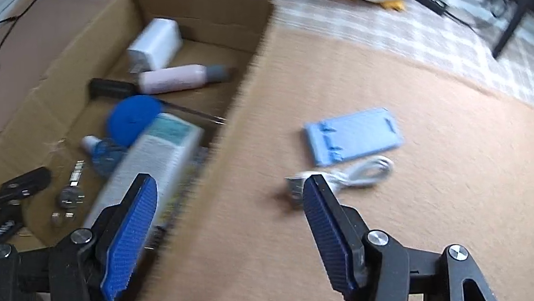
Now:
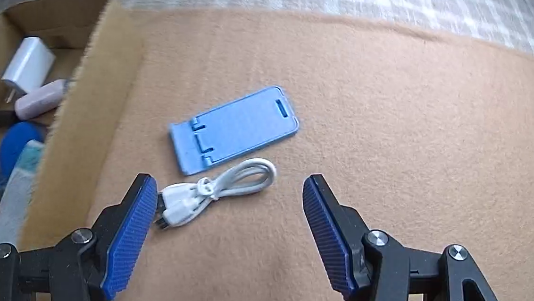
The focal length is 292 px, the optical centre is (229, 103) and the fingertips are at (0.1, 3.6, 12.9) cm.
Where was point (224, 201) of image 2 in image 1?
[348, 189]
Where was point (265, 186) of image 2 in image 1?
[380, 181]
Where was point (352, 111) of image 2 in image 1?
[434, 136]
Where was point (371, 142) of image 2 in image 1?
[446, 160]
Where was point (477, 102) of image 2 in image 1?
[514, 145]
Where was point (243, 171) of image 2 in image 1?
[371, 166]
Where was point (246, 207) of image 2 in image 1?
[363, 196]
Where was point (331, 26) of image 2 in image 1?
[420, 71]
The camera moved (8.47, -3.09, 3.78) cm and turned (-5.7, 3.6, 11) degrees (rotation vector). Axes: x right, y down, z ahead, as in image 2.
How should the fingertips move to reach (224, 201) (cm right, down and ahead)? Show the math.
Match in image 1: (348, 189)
Lens distortion: too large to triangulate
Depth ≈ 16.7 cm
Right of the camera ≈ -0.3 cm
Down from the camera ≈ 5.8 cm
From the fingertips = (right, down, depth) - fingertips = (-0.3, 5.8, 16.7) - (0.1, 3.6, 12.9) = (-0.4, 2.2, 3.8) cm
Between the fingers? no
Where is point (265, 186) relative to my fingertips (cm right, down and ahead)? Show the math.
Match in image 1: (380, 181)
Lens distortion: too large to triangulate
Depth ≈ 16.0 cm
Right of the camera ≈ 2.1 cm
Down from the camera ≈ 4.7 cm
From the fingertips = (right, down, depth) - fingertips = (2.1, 4.7, 16.0) - (0.1, 3.6, 12.9) = (2.0, 1.1, 3.1) cm
Between the fingers? no
